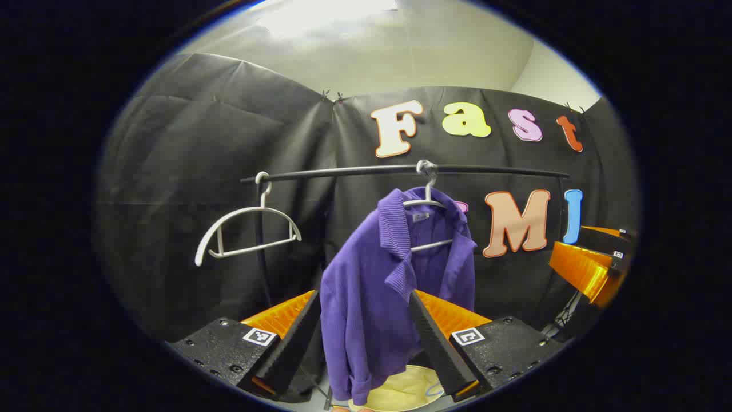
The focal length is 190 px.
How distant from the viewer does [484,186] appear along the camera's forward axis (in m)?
0.607

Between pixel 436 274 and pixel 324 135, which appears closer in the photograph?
pixel 436 274

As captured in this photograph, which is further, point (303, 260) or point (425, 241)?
point (303, 260)

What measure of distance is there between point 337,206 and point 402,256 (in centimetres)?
66.3

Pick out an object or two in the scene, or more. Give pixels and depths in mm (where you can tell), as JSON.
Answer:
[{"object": "laundry hamper", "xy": [400, 392]}, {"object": "thin dark rail", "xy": [400, 170], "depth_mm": 344}, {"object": "bare hanger", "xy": [246, 232]}, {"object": "purple shirt", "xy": [372, 286], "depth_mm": 238}]

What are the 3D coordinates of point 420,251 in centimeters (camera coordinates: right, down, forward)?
(11.0, 9.5, 35.0)

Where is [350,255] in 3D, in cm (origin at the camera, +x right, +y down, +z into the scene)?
(-1.9, 6.6, 22.5)

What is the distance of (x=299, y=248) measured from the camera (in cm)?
72.2

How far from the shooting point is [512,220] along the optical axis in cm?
55.1

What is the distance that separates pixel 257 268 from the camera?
1.707ft

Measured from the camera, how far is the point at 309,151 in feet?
2.495

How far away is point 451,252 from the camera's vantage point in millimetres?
338

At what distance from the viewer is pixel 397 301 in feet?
0.811

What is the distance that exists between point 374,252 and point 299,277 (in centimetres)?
62.1

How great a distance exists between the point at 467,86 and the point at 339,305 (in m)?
1.147

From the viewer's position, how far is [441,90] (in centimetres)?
68.1

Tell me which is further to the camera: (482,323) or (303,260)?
(303,260)

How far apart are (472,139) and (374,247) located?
2.312 feet
